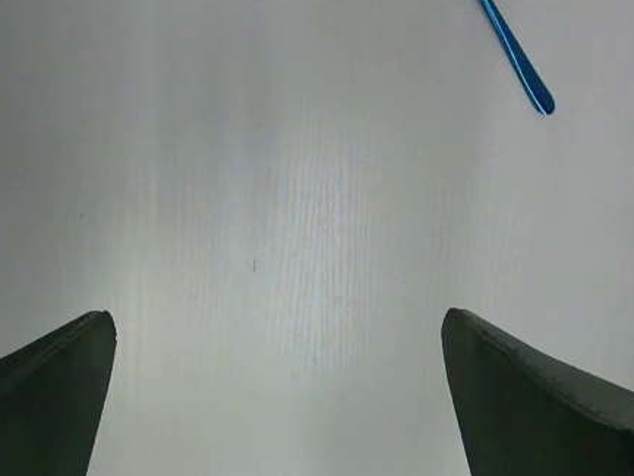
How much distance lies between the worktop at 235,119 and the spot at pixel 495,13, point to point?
147 millimetres
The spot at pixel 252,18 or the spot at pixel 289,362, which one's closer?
The spot at pixel 252,18
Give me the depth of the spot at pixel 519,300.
352 millimetres
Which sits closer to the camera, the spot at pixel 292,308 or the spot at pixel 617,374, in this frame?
The spot at pixel 292,308
